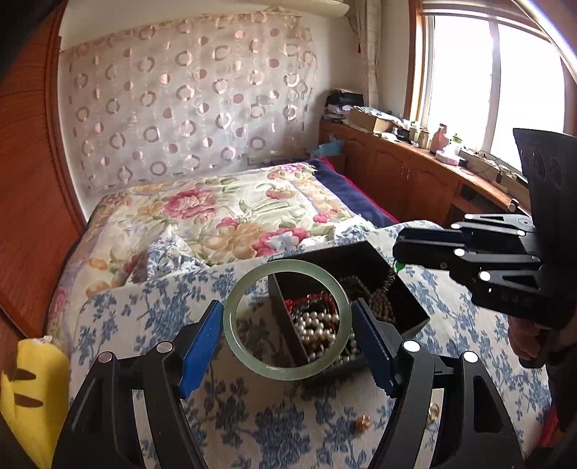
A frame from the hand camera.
1. Point to a floral quilt, then give the depth in centimeters. Format: JSON
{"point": [224, 213], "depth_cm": 93.5}
2. Does this frame include the open black jewelry box? Format: JSON
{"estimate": true}
3. What's the camera depth reading for the spot at pixel (328, 131) (centimeters)? Format: JSON
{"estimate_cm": 192.8}
4. Range to the spot at pixel (321, 390) (centimeters)? Format: JSON
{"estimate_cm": 17.6}
5. Give a pixel on the blue-flowered white cloth, and its distance along the optical axis in centimeters. Format: JSON
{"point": [252, 425], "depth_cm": 14.6}
